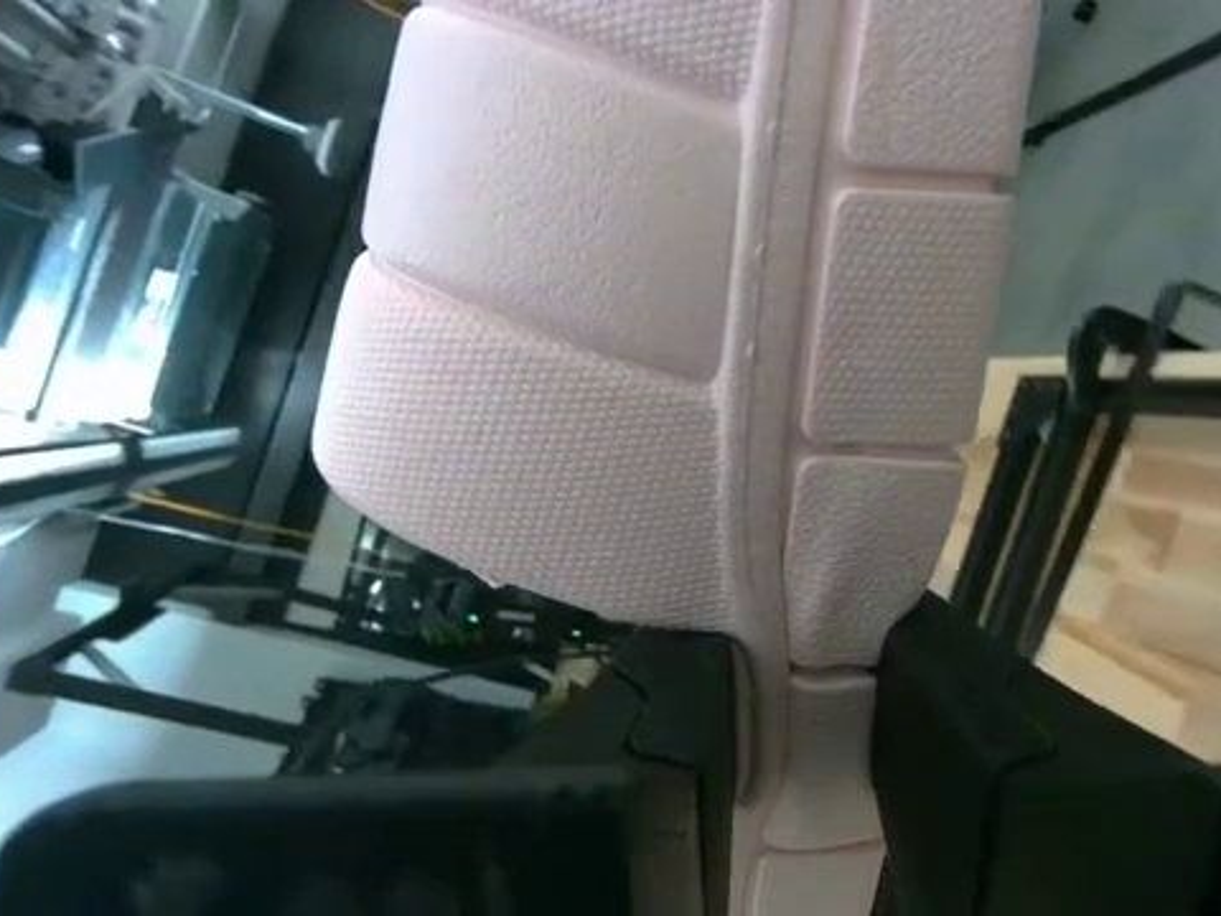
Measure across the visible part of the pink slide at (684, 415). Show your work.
True span ≈ 6.3 cm
Opposite edges: (333, 342), (960, 473)
Span in pixels = √((960 - 333)² + (473 - 342)²) = 641 px
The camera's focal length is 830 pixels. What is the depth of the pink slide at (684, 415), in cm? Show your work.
Distance from the camera = focal length × true span / span in pixels = 830 × 6.3 / 641 = 8.2 cm
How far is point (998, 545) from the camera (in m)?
0.625
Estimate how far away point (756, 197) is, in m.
0.075
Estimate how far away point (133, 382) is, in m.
3.297
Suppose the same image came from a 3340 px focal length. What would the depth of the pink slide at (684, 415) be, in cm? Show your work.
Distance from the camera = focal length × true span / span in pixels = 3340 × 6.3 / 641 = 32.8 cm
